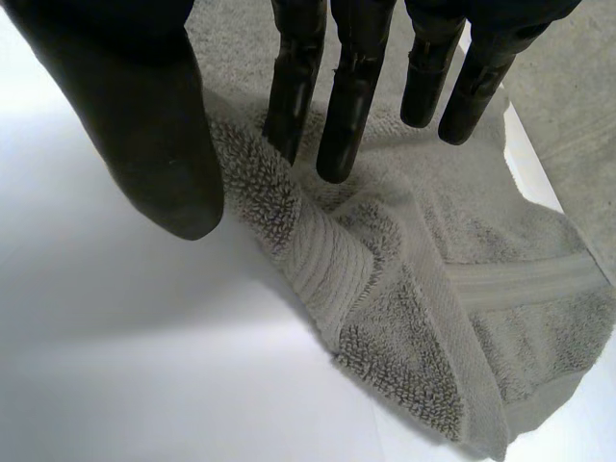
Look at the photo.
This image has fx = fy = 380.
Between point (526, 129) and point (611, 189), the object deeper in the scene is point (526, 129).
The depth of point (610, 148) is 0.55 m.
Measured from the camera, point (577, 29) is 0.59 m away.
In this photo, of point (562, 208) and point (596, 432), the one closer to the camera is point (596, 432).
